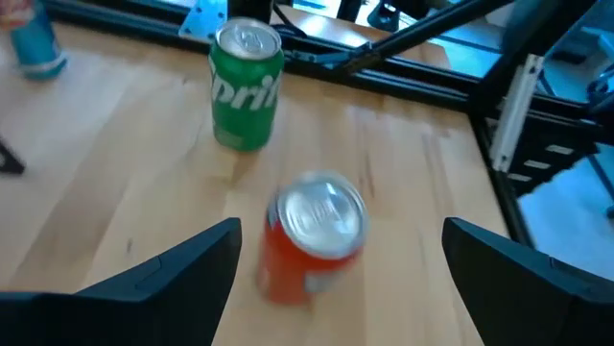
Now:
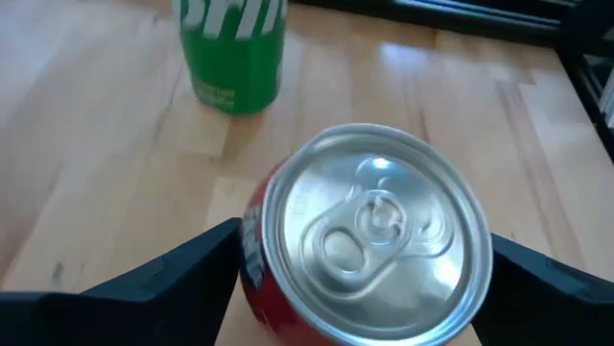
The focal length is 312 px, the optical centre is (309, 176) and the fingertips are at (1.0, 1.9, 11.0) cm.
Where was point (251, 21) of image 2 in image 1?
[259, 101]
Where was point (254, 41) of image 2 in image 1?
[259, 111]
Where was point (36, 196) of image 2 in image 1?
[112, 198]
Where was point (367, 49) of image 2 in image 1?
[333, 107]
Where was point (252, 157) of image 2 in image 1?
[251, 179]
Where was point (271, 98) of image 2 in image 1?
[265, 141]
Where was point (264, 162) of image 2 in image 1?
[259, 183]
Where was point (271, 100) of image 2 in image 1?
[265, 142]
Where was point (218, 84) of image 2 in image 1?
[233, 132]
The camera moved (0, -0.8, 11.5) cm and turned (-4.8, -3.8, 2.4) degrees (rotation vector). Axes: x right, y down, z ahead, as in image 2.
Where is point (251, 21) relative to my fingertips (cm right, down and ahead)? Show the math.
Match in image 1: (259, 101)
Lens distortion: small
Without the rotation = (259, 101) rotated by (4.8, 3.8, -2.4) degrees = (275, 75)
Shift in y = 75 − 21 = 54 px
Pixels from centre = 75 − 176 = -101 px
Depth = (focal length × move down − pixels from centre × move ahead) ÷ shift = (312 × (-0.8) − (-101) × 11.5) ÷ 54 = (-249.6 − (-1161.5)) ÷ 54 = 911.9 ÷ 54 = 16.9 cm
Right of the camera = (x − centre x) × depth ÷ focal length = (251 − 309) × 16.9 ÷ 312 = -3.1 cm
Down from the camera = (y − centre y) × depth ÷ focal length = (21 − 176) × 16.9 ÷ 312 = -8.4 cm
From the fingertips = (right, down, depth) − fingertips = (-3.1, -8.4, 16.9) − (1.0, 1.9, 11.0) = (-4.1, -10.3, 5.9) cm
If I closed now, would that point be between the fingertips? no
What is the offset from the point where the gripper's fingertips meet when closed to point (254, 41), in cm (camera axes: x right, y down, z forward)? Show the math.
Match in image 1: (259, 111)
Lens distortion: small
Without the rotation = (259, 111) rotated by (4.8, 3.8, -2.4) degrees = (276, 86)
Shift in y = 86 − 41 = 45 px
Pixels from centre = 86 − 176 = -90 px
Depth = (focal length × move down − pixels from centre × move ahead) ÷ shift = (312 × (-0.8) − (-90) × 11.5) ÷ 45 = (-249.6 − (-1035)) ÷ 45 = 785.4 ÷ 45 = 17.5 cm
Right of the camera = (x − centre x) × depth ÷ focal length = (254 − 309) × 17.5 ÷ 312 = -3.1 cm
Down from the camera = (y − centre y) × depth ÷ focal length = (41 − 176) × 17.5 ÷ 312 = -7.6 cm
From the fingertips = (right, down, depth) − fingertips = (-3.1, -7.6, 17.5) − (1.0, 1.9, 11.0) = (-4.1, -9.5, 6.5) cm
If I closed now, would that point be between the fingertips? no
